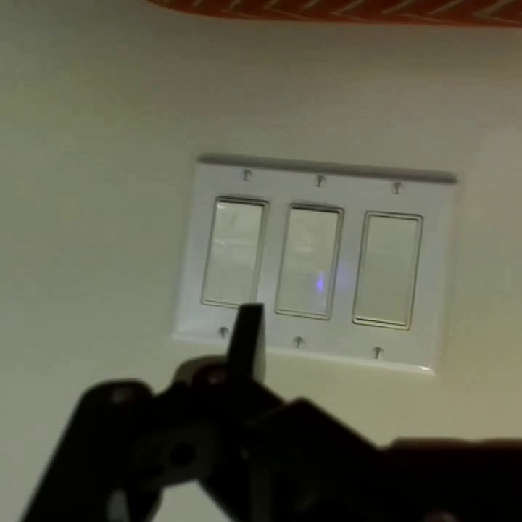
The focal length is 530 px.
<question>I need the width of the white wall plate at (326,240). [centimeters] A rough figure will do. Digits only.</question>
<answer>16</answer>
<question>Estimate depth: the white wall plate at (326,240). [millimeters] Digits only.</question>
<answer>321</answer>
